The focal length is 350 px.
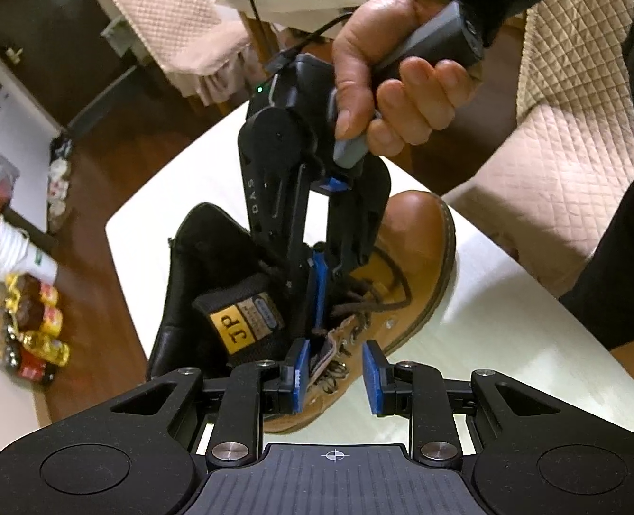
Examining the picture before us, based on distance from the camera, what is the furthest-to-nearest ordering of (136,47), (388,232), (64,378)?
(136,47), (64,378), (388,232)

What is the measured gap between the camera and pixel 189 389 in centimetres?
8.2

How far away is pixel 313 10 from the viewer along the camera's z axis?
71.0 cm

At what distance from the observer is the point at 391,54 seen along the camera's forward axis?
168mm

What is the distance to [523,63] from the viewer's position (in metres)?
0.627

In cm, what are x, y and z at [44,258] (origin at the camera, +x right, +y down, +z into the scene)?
(-162.5, -0.2, 165.0)

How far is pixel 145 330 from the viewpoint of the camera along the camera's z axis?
1.440 ft

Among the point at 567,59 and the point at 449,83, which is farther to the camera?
the point at 567,59

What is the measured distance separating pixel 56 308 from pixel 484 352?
206.1cm

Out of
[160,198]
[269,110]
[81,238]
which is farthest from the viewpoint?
[81,238]

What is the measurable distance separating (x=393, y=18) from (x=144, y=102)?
2705mm

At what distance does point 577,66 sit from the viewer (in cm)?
55.2

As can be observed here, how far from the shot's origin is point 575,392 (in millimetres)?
243

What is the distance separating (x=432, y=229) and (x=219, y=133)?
16.84 inches

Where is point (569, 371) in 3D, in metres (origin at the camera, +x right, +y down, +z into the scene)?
(0.232, 0.105, 0.254)

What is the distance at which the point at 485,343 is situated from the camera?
0.967ft

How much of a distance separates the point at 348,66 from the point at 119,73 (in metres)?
3.470

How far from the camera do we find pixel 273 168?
0.196m

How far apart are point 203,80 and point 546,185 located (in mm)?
1314

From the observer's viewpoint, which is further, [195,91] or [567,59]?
[195,91]

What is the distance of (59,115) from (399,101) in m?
3.640

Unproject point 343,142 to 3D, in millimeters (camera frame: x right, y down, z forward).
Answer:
(14, -63, 186)
